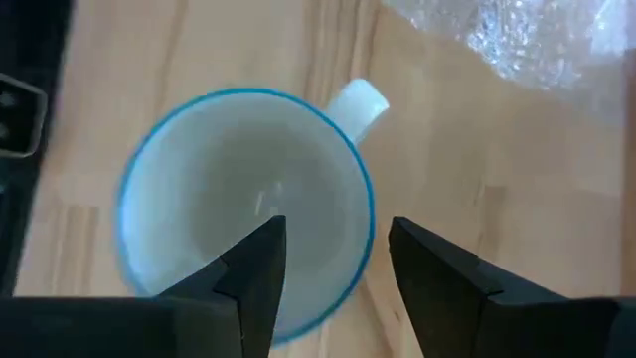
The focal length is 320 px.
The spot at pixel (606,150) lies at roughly 0.207 metres from the camera.
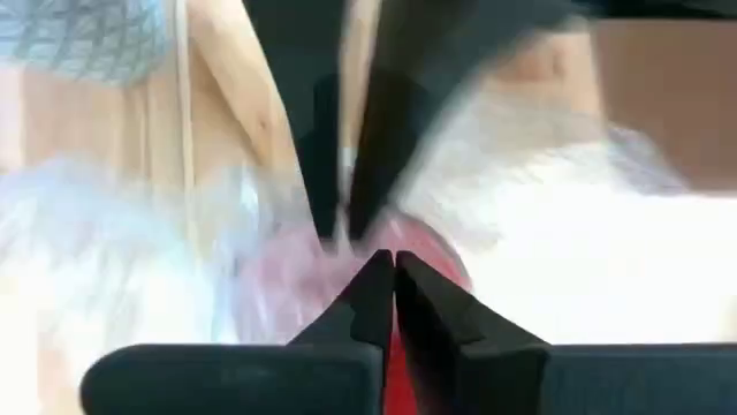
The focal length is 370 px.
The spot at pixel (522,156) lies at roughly 0.228 metres from the camera.
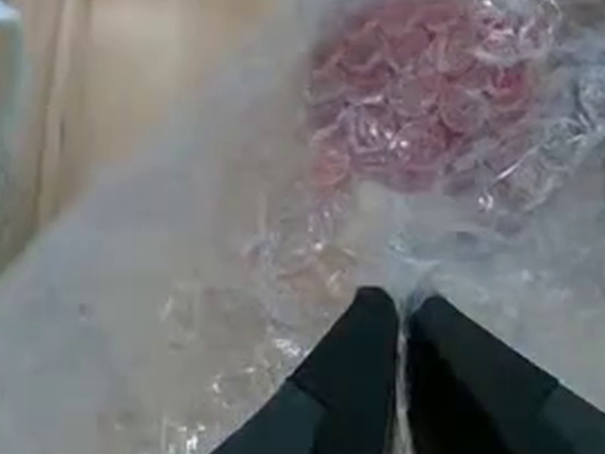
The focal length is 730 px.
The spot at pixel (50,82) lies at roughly 0.328 metres from the camera.
